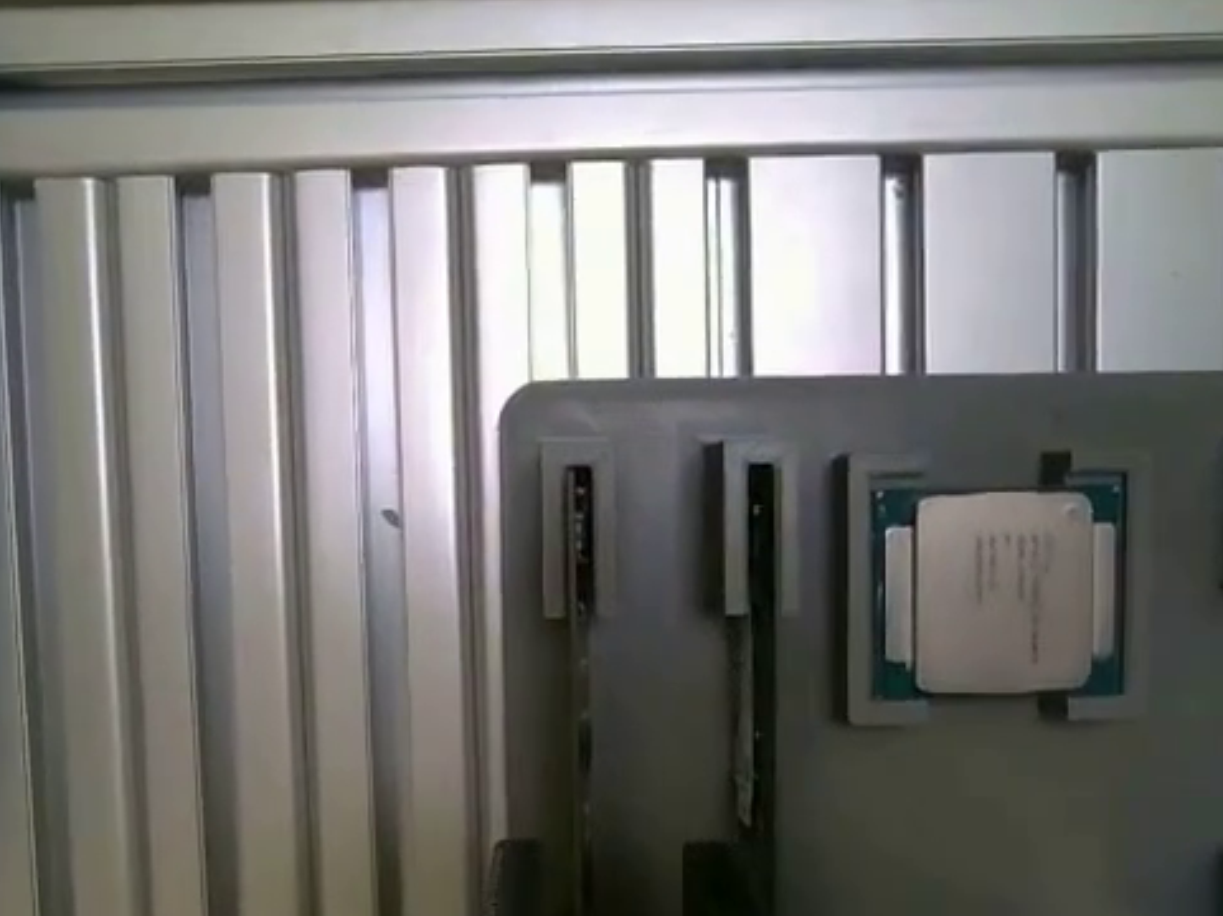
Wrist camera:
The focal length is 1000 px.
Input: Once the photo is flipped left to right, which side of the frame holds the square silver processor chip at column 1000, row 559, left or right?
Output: left
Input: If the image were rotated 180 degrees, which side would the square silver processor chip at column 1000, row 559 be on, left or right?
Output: left
